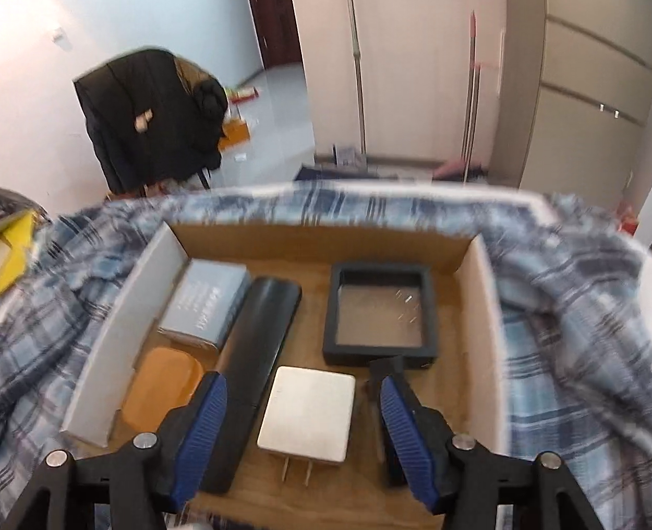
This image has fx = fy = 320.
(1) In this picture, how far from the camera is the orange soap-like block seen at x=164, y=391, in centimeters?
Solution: Approximately 16.6 cm.
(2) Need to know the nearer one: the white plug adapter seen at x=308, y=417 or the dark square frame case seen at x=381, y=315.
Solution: The white plug adapter, by the look of it.
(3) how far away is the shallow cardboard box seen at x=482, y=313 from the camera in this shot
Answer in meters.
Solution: Maybe 0.174 m.
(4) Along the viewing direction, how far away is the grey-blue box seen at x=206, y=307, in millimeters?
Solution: Roughly 204 mm from the viewpoint.
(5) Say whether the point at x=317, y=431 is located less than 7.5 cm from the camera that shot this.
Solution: No.
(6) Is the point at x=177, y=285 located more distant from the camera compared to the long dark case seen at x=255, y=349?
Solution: Yes.
